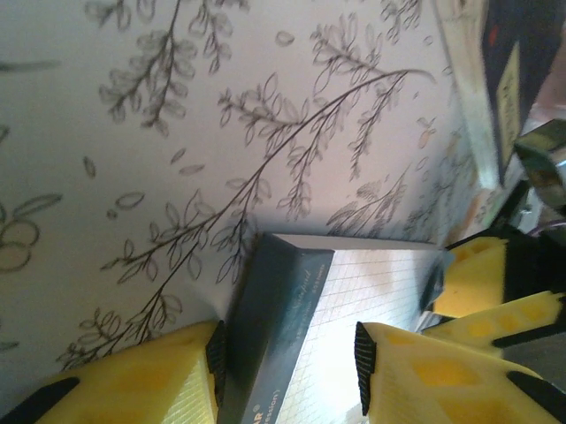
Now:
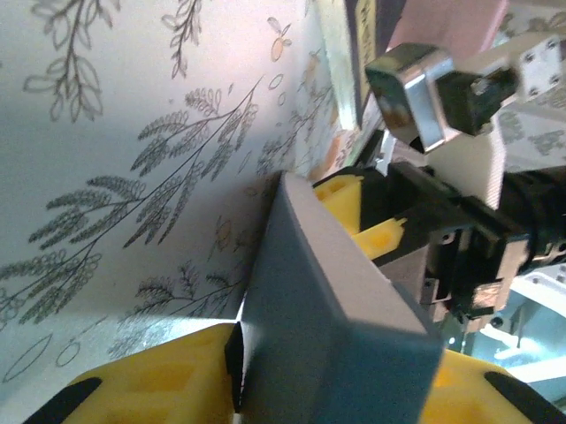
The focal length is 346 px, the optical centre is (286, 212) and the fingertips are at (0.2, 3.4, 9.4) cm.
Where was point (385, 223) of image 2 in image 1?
[539, 295]
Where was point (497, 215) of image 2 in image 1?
out of view
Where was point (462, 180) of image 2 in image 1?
out of view
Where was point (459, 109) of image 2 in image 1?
out of view
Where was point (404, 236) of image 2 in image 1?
[562, 311]
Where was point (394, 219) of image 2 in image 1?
[550, 292]
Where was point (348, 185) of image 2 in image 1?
[491, 247]
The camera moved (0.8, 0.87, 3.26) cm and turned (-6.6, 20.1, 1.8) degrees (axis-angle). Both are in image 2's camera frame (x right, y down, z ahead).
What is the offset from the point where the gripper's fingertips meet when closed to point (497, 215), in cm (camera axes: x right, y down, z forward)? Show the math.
In image 1: out of view, so can't triangulate
Depth by eye ≈ 14.9 cm
Right of the camera = (x − centre x) × depth ÷ focal length = (497 − 286) × 14.9 ÷ 346 = 9.1 cm
Down from the camera = (y − centre y) × depth ÷ focal length = (215 − 212) × 14.9 ÷ 346 = 0.1 cm
Offset = (right, down, depth) − fingertips = (9.1, 0.1, 14.9) − (0.2, 3.4, 9.4) = (8.9, -3.3, 5.5) cm
If I closed now, would that point be between the fingertips? no
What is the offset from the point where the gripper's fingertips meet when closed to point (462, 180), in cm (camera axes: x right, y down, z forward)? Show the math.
In image 1: out of view, so can't triangulate
Depth by eye ≈ 17.7 cm
Right of the camera = (x − centre x) × depth ÷ focal length = (462 − 286) × 17.7 ÷ 346 = 9.0 cm
Down from the camera = (y − centre y) × depth ÷ focal length = (180 − 212) × 17.7 ÷ 346 = -1.6 cm
Offset = (right, down, depth) − fingertips = (9.0, -1.6, 17.7) − (0.2, 3.4, 9.4) = (8.8, -5.0, 8.3) cm
If I closed now, would that point be between the fingertips? no
